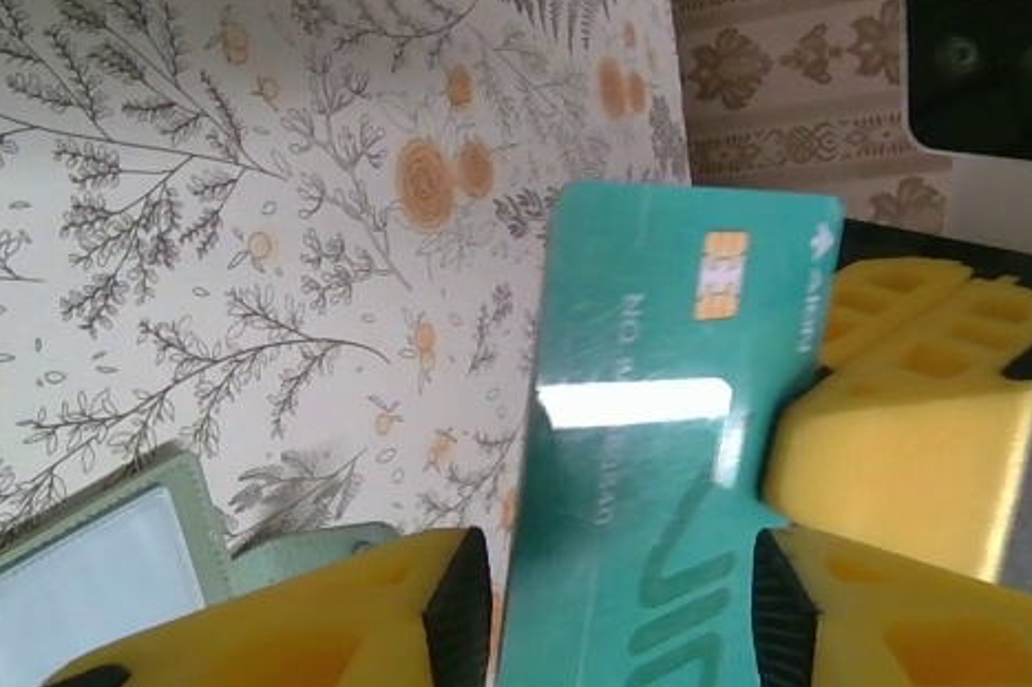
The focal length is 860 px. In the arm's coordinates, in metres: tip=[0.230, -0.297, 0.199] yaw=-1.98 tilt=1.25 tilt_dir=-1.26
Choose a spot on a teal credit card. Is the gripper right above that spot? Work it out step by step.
Teal credit card: pixel (683, 303)
Spot straight below the gripper: (571, 563)
Offset right in the picture ≈ 0.005 m
Offset up in the picture ≈ 0.029 m
Picture right, in the arm's axes = (cos(yaw), sin(yaw)) = (cos(-1.98), sin(-1.98)) = (-0.398, -0.917)
Picture up, in the arm's axes = (-sin(yaw), cos(yaw)) = (0.917, -0.398)
Move = offset right × picture right + offset up × picture up = 0.005 × (-0.398, -0.917) + 0.029 × (0.917, -0.398) = (0.025, -0.016) m
New position = tip + move = (0.230, -0.297) + (0.025, -0.016) = (0.255, -0.313) m
Distance to move = √(0.025² + (-0.016)²) = 0.030 m
Lined up (within 0.02 m)? 0.030 ≥ 0.02, so no
